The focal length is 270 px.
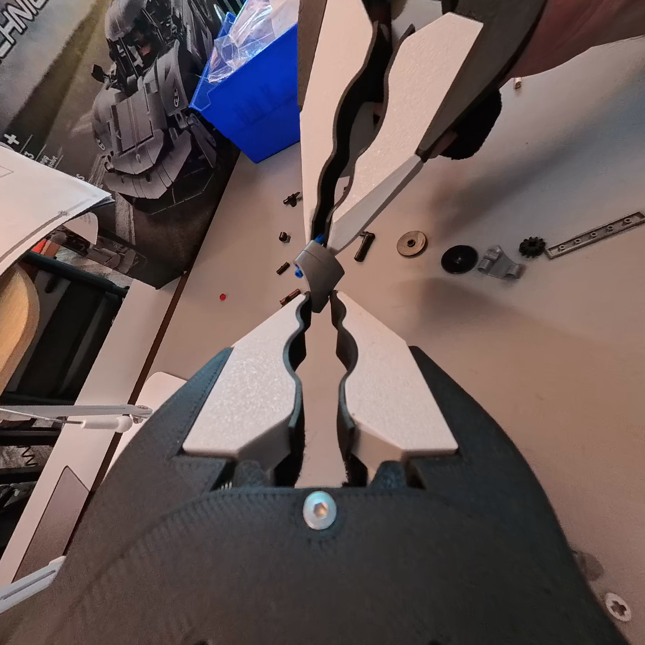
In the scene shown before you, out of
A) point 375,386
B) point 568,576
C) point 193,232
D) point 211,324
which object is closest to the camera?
point 568,576

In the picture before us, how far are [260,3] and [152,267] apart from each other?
1.066 ft

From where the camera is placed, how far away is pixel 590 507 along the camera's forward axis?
0.424 feet

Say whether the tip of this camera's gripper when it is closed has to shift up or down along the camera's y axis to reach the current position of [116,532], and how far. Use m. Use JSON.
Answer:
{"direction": "down", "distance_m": 0.054}

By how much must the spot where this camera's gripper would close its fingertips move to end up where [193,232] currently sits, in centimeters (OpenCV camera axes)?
(-19.4, -11.9, 25.6)

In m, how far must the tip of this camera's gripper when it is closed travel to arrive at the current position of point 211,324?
0.225

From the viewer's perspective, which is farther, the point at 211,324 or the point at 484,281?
the point at 211,324

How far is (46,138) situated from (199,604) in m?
0.416

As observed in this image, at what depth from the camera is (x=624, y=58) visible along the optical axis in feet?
0.634

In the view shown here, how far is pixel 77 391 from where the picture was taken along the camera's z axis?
97.9 centimetres

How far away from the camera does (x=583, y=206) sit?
175 mm

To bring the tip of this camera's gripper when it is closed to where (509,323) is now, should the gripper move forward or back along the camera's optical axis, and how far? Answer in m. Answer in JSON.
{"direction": "forward", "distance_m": 0.021}

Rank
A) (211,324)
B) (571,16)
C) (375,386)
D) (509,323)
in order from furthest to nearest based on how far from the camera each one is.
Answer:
(211,324) > (509,323) > (571,16) > (375,386)

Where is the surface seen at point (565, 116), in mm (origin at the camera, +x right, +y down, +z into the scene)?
(180, -152, 200)

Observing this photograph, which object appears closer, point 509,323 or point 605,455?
point 605,455

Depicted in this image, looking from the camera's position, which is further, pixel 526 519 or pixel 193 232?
pixel 193 232

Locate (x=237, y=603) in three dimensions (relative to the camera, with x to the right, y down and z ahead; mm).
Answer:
(-12, 41, 39)

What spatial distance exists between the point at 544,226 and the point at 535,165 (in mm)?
54

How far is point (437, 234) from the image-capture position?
8.65 inches

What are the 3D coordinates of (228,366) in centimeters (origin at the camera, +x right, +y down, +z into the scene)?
(-3.0, 1.4, 8.7)

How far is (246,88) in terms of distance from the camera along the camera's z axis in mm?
310

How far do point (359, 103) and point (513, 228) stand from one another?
0.140 m

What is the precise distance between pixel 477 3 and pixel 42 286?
130.4 centimetres

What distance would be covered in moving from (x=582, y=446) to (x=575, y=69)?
275 millimetres

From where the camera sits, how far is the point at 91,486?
33.8cm

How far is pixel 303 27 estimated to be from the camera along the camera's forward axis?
0.116 m

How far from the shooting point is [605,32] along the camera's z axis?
5.33 inches
